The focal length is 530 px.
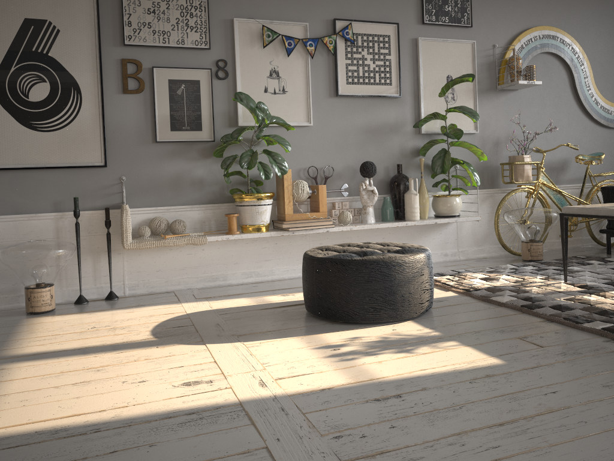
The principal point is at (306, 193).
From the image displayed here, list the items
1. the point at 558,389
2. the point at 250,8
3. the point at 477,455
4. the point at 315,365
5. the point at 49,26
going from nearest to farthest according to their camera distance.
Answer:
1. the point at 477,455
2. the point at 558,389
3. the point at 315,365
4. the point at 49,26
5. the point at 250,8

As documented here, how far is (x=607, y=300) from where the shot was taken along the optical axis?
290cm

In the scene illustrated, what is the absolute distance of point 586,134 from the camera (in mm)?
5112

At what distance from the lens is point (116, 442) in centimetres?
155

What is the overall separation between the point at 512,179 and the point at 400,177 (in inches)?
40.7

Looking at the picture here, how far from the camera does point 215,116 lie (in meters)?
3.88

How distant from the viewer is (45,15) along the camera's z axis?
3461 millimetres

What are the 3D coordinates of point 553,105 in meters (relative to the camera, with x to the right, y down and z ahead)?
(2.31, -0.83, 4.97)

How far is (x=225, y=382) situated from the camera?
1.98m

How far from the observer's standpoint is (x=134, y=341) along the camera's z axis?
2562 mm

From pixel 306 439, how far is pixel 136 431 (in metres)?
0.53

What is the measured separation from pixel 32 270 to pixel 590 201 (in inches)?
180

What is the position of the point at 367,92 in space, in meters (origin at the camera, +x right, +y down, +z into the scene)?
(0.49, -0.82, 4.27)

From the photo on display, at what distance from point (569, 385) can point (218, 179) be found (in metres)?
2.70

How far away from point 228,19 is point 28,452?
3.13 meters

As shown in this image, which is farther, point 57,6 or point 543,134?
point 543,134

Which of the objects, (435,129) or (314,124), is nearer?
(314,124)

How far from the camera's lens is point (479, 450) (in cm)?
142

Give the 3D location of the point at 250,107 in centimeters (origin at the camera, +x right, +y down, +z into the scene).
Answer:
(-38, -58, 355)

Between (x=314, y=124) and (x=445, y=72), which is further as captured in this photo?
(x=445, y=72)

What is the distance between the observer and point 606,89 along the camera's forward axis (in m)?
5.20

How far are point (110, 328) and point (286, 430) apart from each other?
159 cm

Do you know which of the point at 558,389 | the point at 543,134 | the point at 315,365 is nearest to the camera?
the point at 558,389
